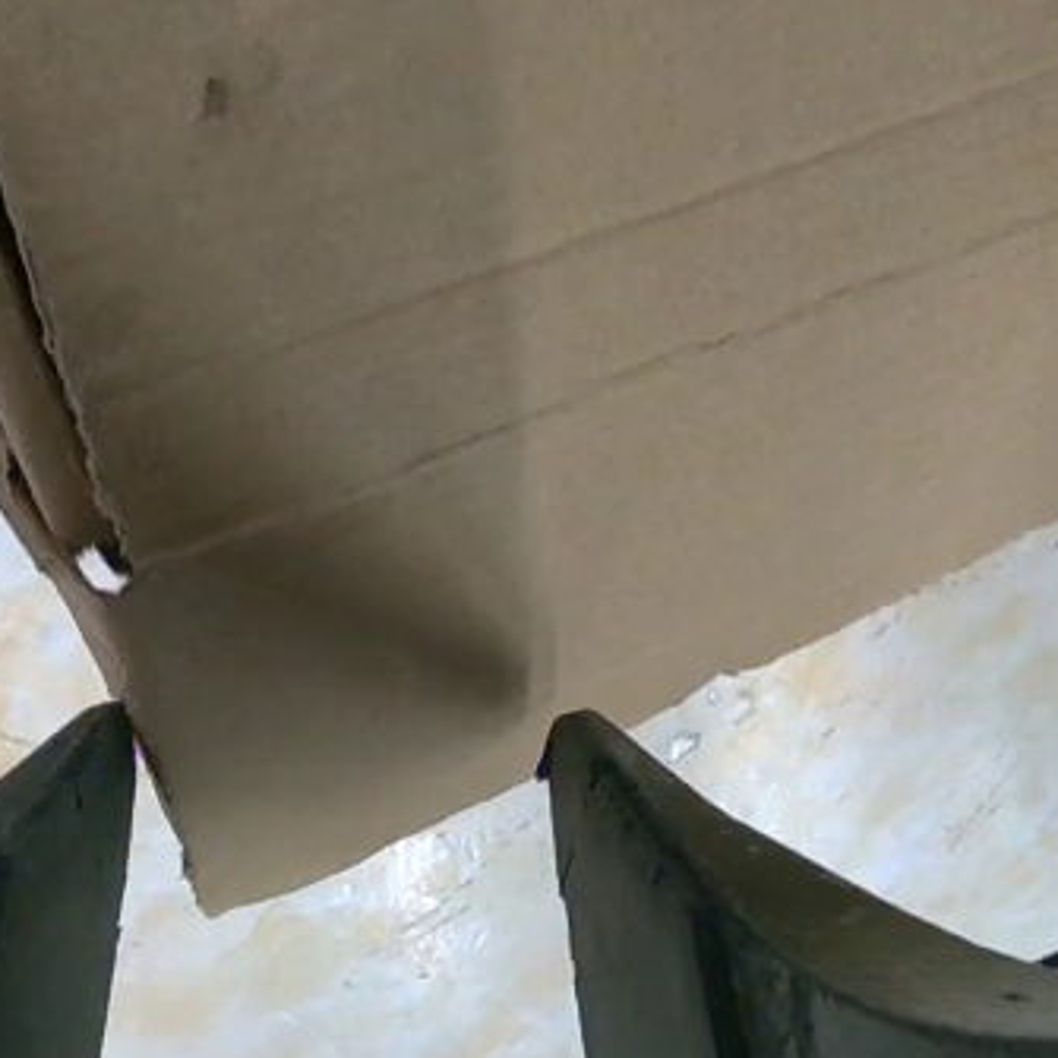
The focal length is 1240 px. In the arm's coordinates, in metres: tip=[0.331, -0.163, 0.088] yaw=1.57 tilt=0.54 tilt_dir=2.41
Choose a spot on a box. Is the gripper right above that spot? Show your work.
Box: at (535, 263)
Going straight down, the gripper lands at: (358, 741)
Offset right in the picture ≈ 0.016 m
Offset up in the picture ≈ 0.058 m
Picture right, in the arm's axes = (cos(yaw), sin(yaw)) = (cos(1.57), sin(1.57)) = (0.001, 1.000)
Picture up, in the arm's axes = (-sin(yaw), cos(yaw)) = (-1.000, 0.001)
Move = offset right × picture right + offset up × picture up = 0.016 × (0.001, 1.000) + 0.058 × (-1.000, 0.001) = (-0.058, 0.016) m
Target = tip + move = (0.331, -0.163) + (-0.058, 0.016) = (0.273, -0.147) m
Length of the move = √((-0.058)² + 0.016²) = 0.060 m
Lined up (within 0.02 m)? 0.060 ≥ 0.02, so no
